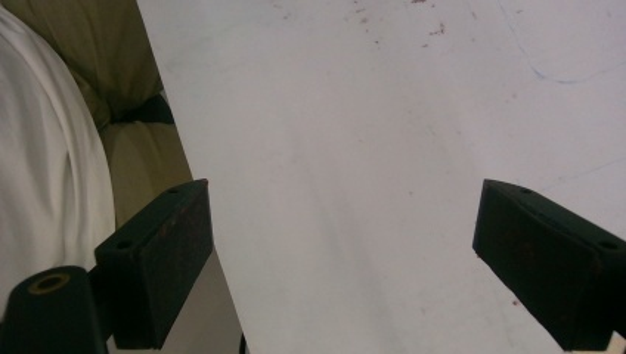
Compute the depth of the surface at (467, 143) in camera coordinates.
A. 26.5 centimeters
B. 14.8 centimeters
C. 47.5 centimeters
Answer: A
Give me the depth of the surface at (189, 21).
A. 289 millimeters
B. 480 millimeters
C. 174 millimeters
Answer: A
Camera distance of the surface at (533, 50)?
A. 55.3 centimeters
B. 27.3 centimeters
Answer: B
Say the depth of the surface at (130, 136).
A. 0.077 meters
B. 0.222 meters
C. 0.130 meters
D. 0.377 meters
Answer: D
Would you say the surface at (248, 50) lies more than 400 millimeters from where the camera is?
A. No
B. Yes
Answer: A
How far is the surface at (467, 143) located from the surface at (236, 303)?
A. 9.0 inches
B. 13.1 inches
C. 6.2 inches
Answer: A
